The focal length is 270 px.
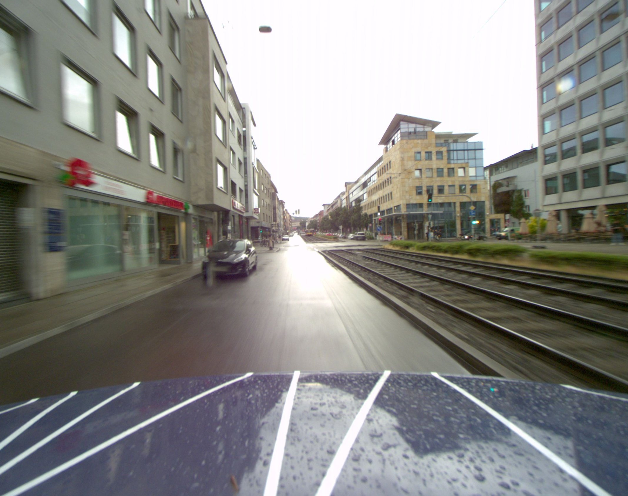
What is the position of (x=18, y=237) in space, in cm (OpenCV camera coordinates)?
(-674, -23, 567)

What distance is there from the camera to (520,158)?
58070 mm

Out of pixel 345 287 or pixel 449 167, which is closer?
pixel 345 287

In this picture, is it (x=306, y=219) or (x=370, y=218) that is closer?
(x=306, y=219)

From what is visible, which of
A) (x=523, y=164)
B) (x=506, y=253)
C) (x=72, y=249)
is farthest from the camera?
(x=523, y=164)

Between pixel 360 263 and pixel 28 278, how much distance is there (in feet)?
45.0

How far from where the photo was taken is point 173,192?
12995 millimetres

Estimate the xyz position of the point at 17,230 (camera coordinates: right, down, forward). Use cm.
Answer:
(-675, -40, 567)

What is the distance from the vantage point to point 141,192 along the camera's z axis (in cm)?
1007

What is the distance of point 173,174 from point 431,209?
1974 inches

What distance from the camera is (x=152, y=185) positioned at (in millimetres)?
10934

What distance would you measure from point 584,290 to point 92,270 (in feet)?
46.2

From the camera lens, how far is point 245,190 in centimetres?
3104

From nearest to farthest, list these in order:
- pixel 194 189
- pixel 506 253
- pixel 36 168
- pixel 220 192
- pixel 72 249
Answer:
pixel 36 168 → pixel 72 249 → pixel 506 253 → pixel 194 189 → pixel 220 192

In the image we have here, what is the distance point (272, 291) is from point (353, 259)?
467 inches

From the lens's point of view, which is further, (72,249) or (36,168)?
(72,249)

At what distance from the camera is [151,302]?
22.0 ft

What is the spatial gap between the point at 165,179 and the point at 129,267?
4661mm

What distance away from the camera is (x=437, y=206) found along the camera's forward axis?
5266 cm

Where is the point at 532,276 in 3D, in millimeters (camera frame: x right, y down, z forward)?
(7470, 944, 9702)

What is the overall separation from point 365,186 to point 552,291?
74328mm

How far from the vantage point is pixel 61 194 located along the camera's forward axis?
6.54 metres

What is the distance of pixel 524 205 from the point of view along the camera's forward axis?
57.4m
